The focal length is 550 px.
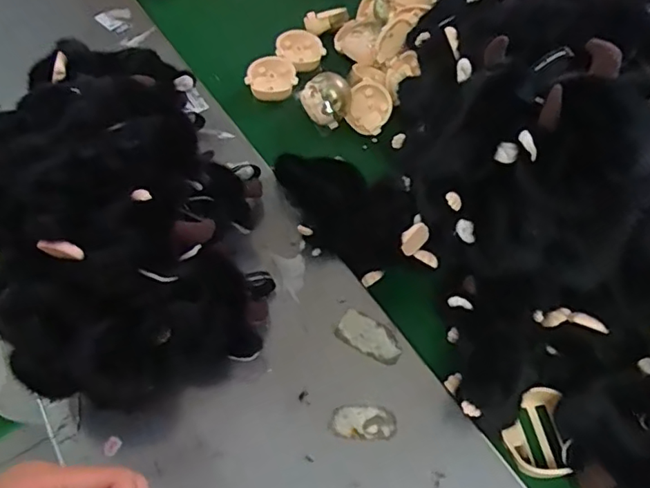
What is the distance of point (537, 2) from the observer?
0.417 meters

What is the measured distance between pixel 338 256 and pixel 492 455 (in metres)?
0.175

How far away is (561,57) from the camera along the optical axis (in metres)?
0.370

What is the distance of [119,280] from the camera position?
0.324 metres

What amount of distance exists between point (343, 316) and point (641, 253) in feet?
0.633

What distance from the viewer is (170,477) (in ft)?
1.128

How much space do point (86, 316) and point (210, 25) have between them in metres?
0.515

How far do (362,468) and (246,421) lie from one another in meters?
0.081

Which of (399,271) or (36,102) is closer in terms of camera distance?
(36,102)

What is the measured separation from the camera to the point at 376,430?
36.3cm

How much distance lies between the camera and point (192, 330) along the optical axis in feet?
1.160

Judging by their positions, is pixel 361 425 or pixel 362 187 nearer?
pixel 361 425

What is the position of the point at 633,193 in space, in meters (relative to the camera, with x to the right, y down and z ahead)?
(0.175, -0.028, 0.325)

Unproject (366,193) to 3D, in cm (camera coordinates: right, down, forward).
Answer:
(3.2, -3.9, 43.4)

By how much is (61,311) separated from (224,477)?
0.144 meters

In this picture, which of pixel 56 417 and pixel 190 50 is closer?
pixel 56 417

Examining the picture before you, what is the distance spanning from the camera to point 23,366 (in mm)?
315

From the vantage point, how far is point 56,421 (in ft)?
1.169

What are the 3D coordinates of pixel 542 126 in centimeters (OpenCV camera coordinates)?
(13.6, -7.3, 35.5)

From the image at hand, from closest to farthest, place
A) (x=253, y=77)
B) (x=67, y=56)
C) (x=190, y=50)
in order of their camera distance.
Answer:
(x=67, y=56) < (x=253, y=77) < (x=190, y=50)

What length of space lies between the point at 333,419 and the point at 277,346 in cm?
6.4

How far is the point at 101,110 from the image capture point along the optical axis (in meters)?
0.346

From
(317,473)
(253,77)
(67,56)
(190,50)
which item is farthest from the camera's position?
(190,50)
